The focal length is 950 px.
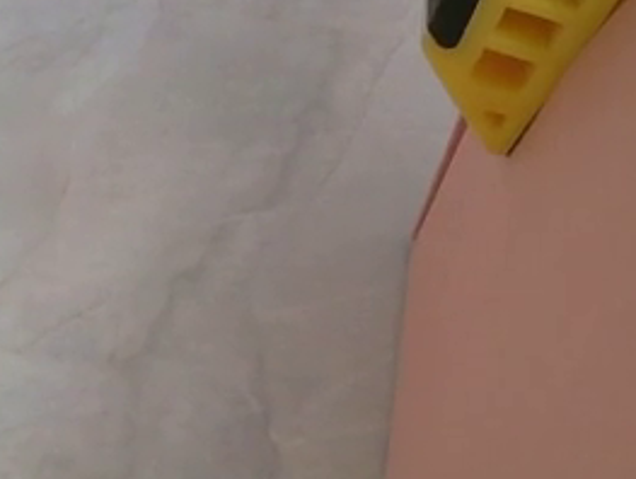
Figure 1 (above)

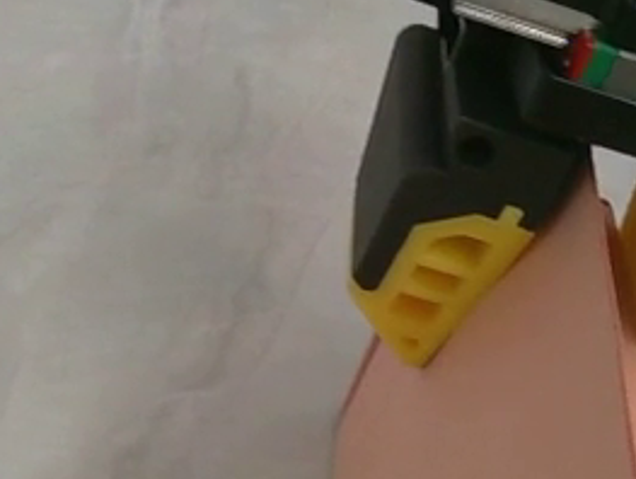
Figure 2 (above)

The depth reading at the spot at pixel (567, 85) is 0.140 m.
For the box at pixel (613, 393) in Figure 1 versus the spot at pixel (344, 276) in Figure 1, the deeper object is the spot at pixel (344, 276) in Figure 1.
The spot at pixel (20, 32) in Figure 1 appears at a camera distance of 0.309 m.
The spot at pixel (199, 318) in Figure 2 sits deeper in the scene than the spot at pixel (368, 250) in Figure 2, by 0.137 m.
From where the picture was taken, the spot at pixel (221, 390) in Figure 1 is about 0.228 m away.
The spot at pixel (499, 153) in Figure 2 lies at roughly 0.152 m from the camera.
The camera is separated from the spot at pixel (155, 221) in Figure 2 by 0.342 m.
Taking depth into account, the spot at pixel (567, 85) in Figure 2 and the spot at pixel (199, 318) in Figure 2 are 0.192 m apart.
